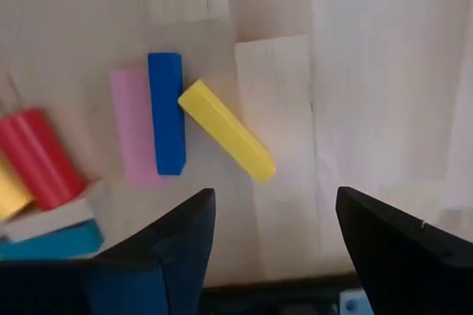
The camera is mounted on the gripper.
From the camera's view, to catch the red cylinder @ (x=35, y=157) before it topples sideways into the pink bar @ (x=130, y=129), put the support on its right or left side?
right
Would at least one of these be false in the camera view: 'the red cylinder @ (x=35, y=157) is right of the gripper', 'the gripper is left of the red cylinder @ (x=35, y=157)'?
yes
Does dragging the pink bar @ (x=130, y=129) rightward take it away from the middle of the image?
no
